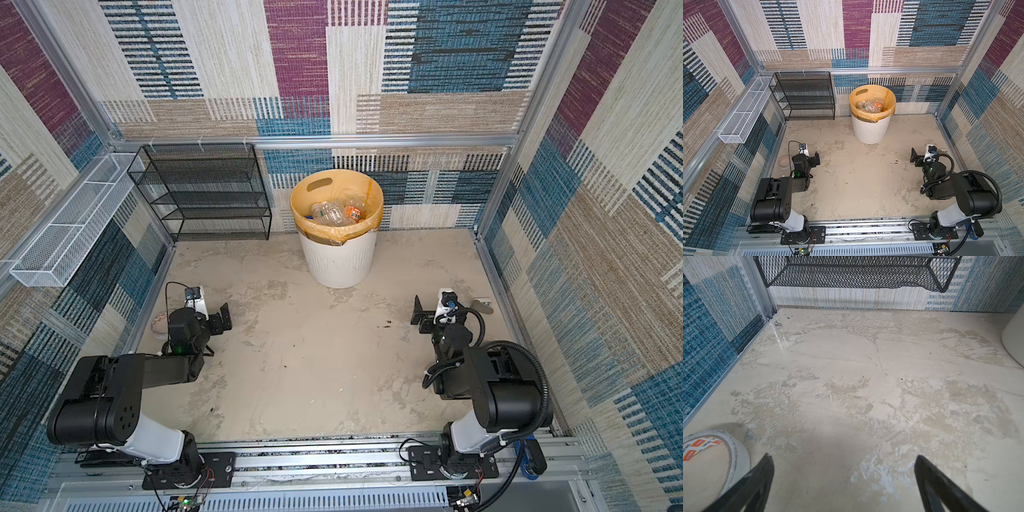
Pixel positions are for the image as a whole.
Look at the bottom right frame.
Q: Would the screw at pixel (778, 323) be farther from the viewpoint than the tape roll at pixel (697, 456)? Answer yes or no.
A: yes
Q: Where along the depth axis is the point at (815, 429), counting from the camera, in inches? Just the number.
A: 7.1
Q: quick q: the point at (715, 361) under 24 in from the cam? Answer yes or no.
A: yes
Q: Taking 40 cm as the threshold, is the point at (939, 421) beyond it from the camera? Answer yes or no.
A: no
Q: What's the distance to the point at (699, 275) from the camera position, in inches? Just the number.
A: 9.0
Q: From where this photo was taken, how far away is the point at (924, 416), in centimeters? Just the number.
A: 19.6
